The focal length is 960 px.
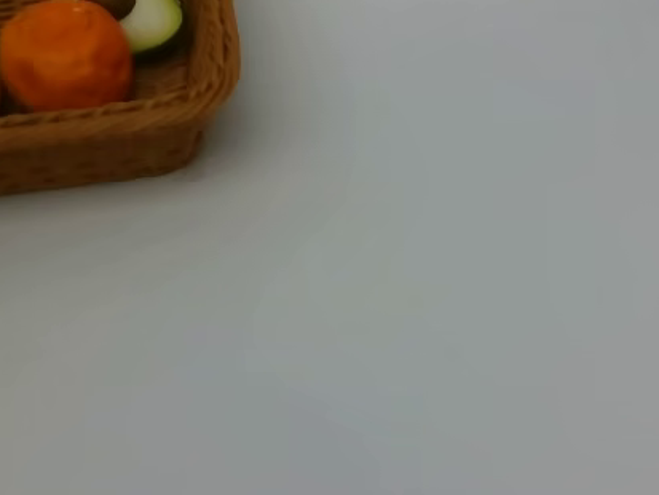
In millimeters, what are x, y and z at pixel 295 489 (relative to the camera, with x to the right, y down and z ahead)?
(-14, 103, 410)

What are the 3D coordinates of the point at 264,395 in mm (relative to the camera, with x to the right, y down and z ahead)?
(-30, 68, 443)

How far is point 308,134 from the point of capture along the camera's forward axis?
56.6cm

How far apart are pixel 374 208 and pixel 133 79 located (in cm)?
15.9

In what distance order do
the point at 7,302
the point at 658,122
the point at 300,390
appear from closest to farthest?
the point at 300,390
the point at 7,302
the point at 658,122

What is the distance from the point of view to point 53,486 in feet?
1.371

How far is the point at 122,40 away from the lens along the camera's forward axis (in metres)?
0.534

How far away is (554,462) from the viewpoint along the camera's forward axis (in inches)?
16.22

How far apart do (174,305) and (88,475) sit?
0.099 metres

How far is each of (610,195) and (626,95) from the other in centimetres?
8.5

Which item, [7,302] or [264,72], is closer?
[7,302]

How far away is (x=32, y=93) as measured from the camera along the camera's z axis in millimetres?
521

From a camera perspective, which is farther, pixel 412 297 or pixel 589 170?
pixel 589 170

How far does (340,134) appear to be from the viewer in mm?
564

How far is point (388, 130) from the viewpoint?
56.3cm

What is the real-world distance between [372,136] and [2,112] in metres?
0.216

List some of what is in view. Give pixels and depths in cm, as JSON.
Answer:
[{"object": "tan basket", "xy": [19, 147], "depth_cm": 48.2}]

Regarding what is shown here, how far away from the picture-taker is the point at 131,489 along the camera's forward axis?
41.4cm
